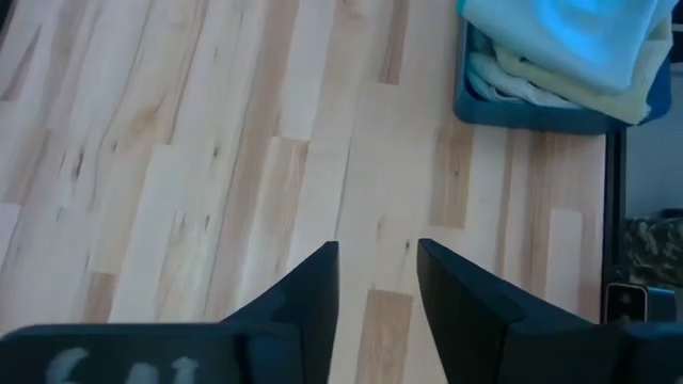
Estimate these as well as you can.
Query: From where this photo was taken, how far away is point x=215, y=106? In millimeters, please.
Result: 395 millimeters
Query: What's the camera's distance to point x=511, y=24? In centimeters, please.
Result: 28.9 centimeters
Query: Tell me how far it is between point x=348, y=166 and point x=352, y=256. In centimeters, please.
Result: 9.6 centimeters
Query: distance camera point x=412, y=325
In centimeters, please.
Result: 34.6 centimeters
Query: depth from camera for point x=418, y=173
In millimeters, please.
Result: 373 millimeters
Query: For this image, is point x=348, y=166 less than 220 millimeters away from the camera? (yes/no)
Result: no
